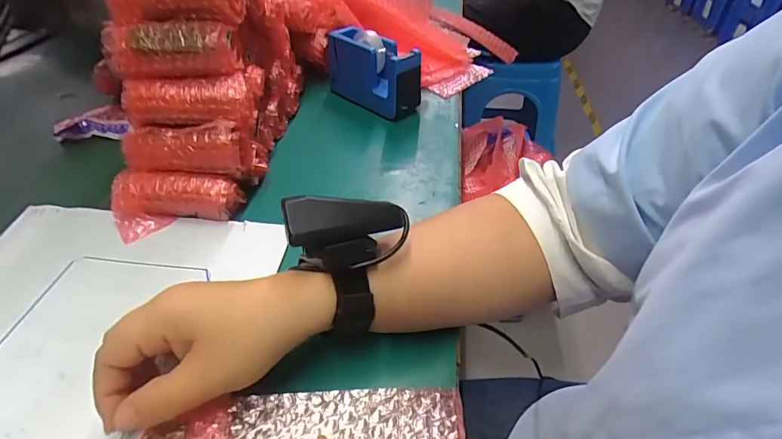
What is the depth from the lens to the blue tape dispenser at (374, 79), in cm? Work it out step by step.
Edges: (380, 36), (380, 116)
Actual size across the view ≈ 10.4 cm
Size in pixels = 116 - 36 = 80 px
Focal length ≈ 430 px
Depth = focal length × actual size / size in pixels = 430 × 10.4 / 80 = 55.9 cm
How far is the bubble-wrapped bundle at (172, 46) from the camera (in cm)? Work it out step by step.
Edges: (103, 51), (240, 47)
Actual size across the view ≈ 11.8 cm
Size in pixels = √((240 - 103)² + (51 - 47)²) = 137 px
Depth = focal length × actual size / size in pixels = 430 × 11.8 / 137 = 37.0 cm
